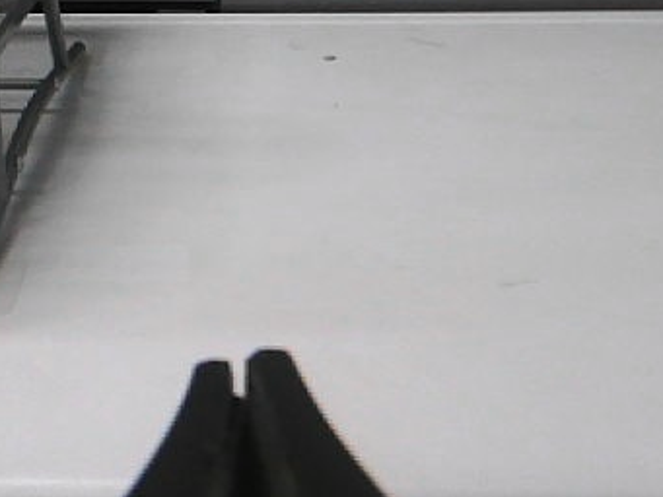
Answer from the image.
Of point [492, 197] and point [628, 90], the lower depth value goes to point [492, 197].
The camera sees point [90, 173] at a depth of 52 cm.
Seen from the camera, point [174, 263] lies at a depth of 45 cm.
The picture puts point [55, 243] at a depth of 46 cm.
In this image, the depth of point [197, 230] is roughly 48 cm.
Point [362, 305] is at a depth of 43 cm.
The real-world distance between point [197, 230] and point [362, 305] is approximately 10 cm.
